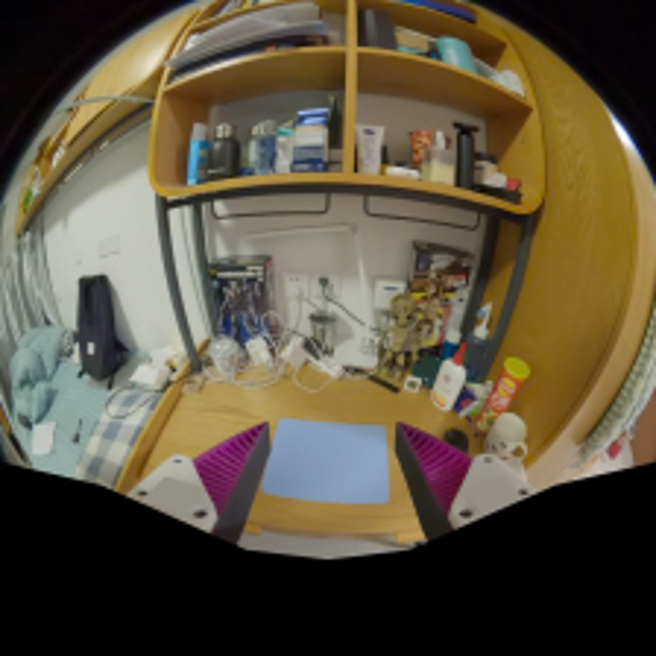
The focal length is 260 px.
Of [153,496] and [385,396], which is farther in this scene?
[385,396]

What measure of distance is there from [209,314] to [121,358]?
627 mm

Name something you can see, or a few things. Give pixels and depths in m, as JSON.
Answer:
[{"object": "wooden desk", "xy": [191, 420], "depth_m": 0.586}]

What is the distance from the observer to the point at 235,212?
0.680 meters

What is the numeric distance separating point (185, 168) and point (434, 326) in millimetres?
854

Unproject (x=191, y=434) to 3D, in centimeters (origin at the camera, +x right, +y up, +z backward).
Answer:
(-35.0, -27.6, -54.6)

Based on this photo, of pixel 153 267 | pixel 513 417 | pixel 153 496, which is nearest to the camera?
pixel 153 496

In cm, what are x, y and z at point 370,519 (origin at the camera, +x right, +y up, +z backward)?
(8.1, -37.2, -38.4)

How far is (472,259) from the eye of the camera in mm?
635

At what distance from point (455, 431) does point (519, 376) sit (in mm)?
212

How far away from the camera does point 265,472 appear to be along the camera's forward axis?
478mm

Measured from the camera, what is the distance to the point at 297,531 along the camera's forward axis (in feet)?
1.215

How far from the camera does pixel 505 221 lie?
55.9 cm

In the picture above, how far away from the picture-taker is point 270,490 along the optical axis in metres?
0.442

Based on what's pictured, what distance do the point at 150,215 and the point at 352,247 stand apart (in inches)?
28.60

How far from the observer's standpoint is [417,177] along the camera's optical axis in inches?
15.37

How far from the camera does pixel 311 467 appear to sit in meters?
0.496

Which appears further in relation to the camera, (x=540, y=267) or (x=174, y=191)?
(x=540, y=267)
